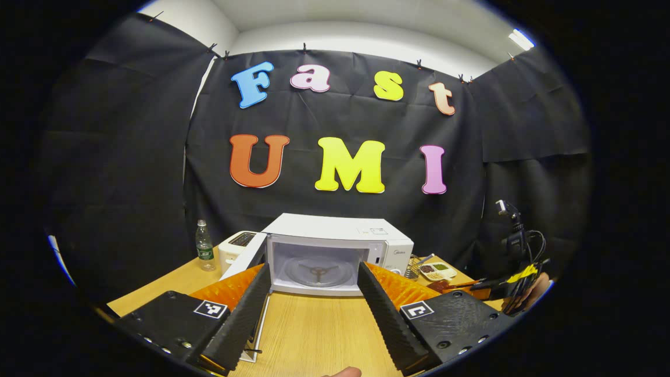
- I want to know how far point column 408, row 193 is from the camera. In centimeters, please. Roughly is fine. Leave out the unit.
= 90
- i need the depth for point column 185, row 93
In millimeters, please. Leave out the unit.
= 609
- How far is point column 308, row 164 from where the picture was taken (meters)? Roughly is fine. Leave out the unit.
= 0.88
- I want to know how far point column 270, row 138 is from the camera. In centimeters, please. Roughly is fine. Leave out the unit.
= 85
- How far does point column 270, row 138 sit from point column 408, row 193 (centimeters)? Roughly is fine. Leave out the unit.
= 77
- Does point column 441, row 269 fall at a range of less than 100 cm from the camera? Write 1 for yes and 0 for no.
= 1
